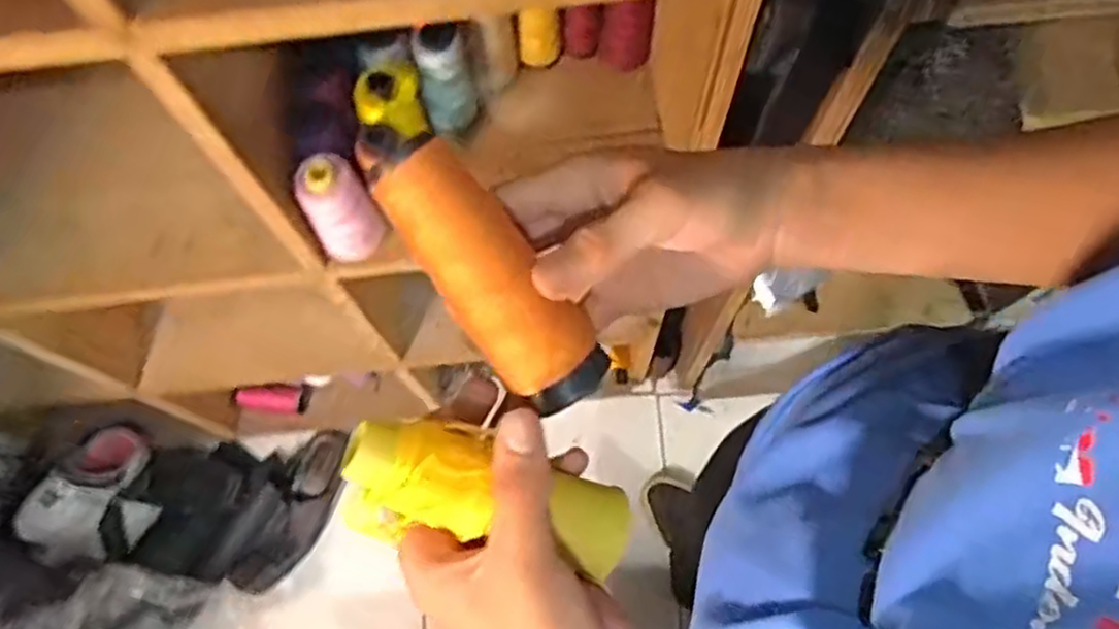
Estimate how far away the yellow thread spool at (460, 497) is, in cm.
30.5
